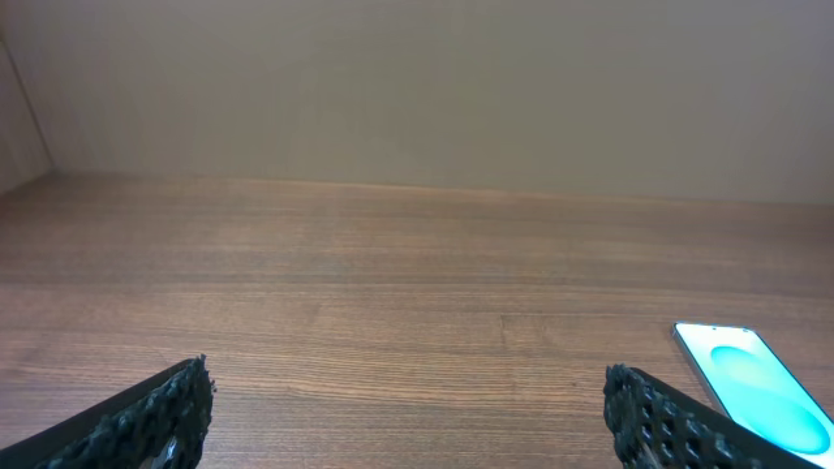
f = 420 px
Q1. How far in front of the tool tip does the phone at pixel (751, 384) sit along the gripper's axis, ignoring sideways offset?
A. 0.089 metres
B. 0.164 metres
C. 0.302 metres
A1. B.

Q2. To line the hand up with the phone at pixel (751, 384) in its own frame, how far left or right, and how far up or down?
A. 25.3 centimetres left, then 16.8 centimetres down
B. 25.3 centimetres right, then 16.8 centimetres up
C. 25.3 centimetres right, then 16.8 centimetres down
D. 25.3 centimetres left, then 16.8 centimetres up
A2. C.

